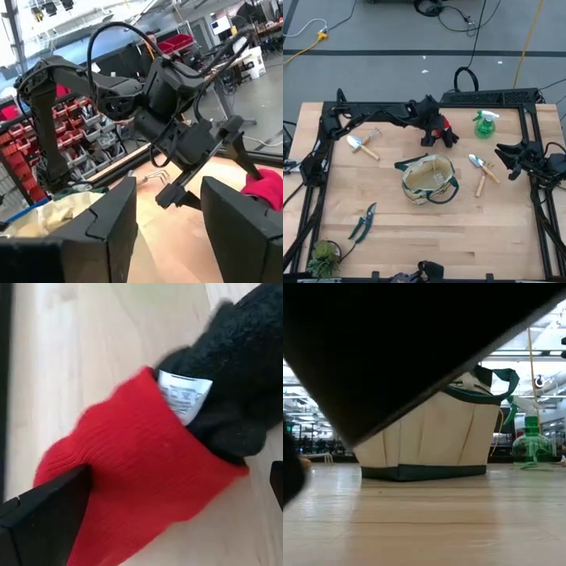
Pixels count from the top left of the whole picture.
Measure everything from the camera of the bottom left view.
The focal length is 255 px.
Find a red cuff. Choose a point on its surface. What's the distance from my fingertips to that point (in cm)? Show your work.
Where the fingertips would meet: pixel (178, 471), depth ≈ 11.0 cm
Red cuff: pixel (138, 472), depth ≈ 9.2 cm
Forward = object depth − fingertip depth = 9.2 − 11.0 = -1.8 cm
Right of the fingertips ≈ -1.6 cm
Down from the fingertips ≈ -0.3 cm
Straight-line distance = √(forward² + right² + down²) = √((-1.8)² + (-1.6)² + (-0.3)²) = 2.4 cm
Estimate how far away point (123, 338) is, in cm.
16.2
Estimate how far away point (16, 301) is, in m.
0.204
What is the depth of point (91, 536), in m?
0.106
